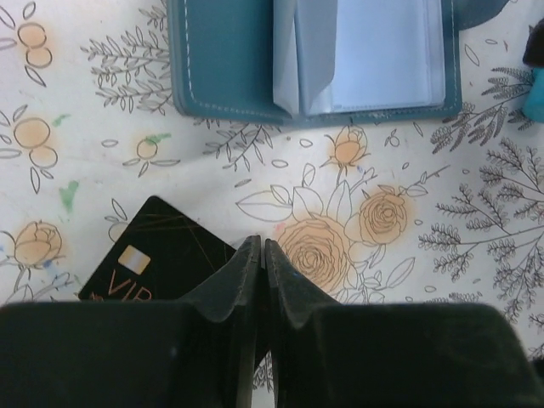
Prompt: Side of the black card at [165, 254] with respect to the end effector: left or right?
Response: left

